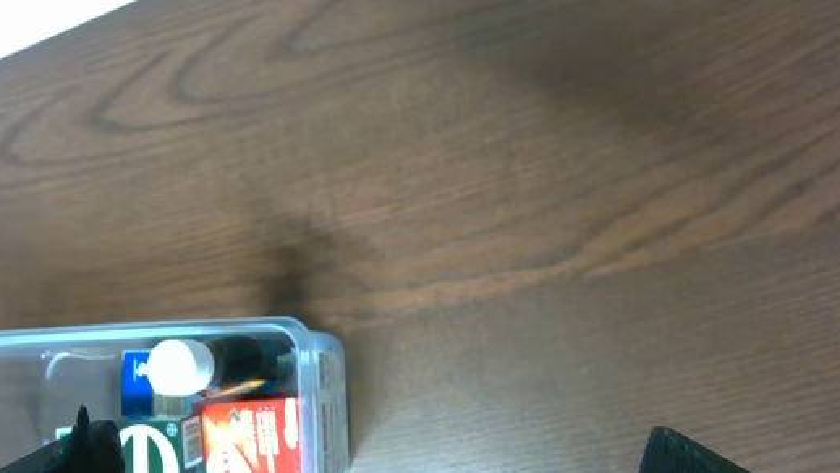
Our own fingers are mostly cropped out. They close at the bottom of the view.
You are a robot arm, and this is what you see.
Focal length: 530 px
What's the fingertip-to-target distance if the target is the red box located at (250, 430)?
a. 15 centimeters
b. 27 centimeters
Answer: b
